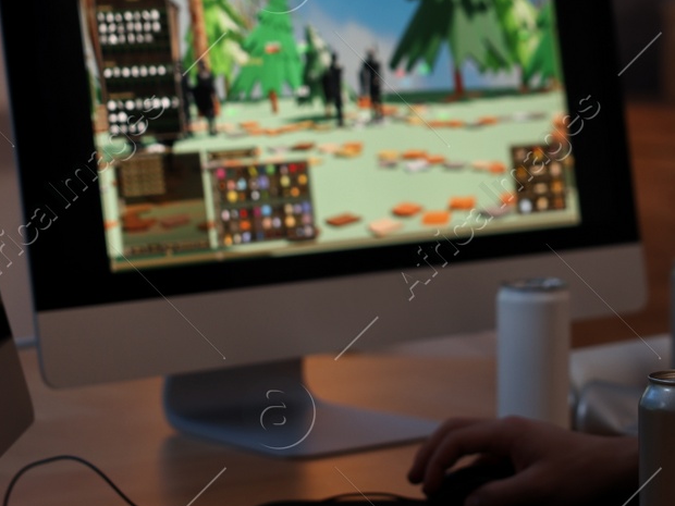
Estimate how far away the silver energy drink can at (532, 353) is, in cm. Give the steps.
Edges: (533, 279), (532, 418)
Actual size ≈ 12.0 cm
Size in pixels = √((533 − 532)² + (418 − 279)²) = 139 px
Focal length ≈ 1570 px
Depth = focal length × actual size / size in pixels = 1570 × 12.0 / 139 = 135.5 cm
